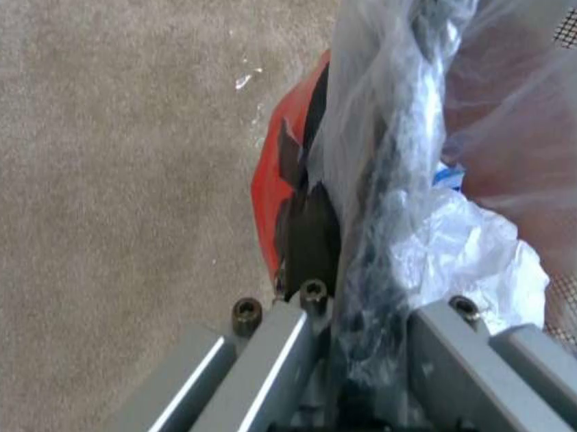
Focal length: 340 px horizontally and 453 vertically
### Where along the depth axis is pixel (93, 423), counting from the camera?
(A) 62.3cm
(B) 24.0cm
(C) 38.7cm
(C) 38.7cm

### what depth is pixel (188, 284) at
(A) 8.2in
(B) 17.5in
(B) 17.5in

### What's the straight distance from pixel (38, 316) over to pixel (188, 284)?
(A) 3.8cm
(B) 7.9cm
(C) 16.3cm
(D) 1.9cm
(C) 16.3cm

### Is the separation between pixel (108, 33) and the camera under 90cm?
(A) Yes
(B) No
(A) Yes

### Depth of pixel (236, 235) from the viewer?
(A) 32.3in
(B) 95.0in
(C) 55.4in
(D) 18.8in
(D) 18.8in

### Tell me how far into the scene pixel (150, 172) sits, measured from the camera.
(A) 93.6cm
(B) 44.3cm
(B) 44.3cm

